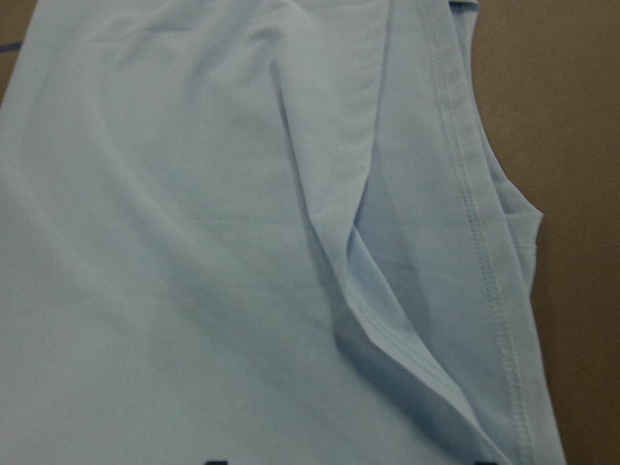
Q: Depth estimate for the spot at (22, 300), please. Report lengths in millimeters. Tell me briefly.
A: I'd estimate 276 millimetres.
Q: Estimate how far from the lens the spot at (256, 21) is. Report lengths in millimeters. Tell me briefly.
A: The depth is 344 millimetres.
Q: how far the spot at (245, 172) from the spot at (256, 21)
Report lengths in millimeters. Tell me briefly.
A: About 138 millimetres, straight-line.
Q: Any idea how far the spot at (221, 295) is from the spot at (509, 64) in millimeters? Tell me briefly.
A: Around 227 millimetres, point to point.
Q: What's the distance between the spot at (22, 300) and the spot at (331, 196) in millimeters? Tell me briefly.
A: I'd say 201 millimetres.
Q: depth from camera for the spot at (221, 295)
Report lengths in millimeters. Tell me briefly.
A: It's 251 millimetres away.
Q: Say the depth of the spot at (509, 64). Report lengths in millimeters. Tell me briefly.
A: Estimated at 281 millimetres.
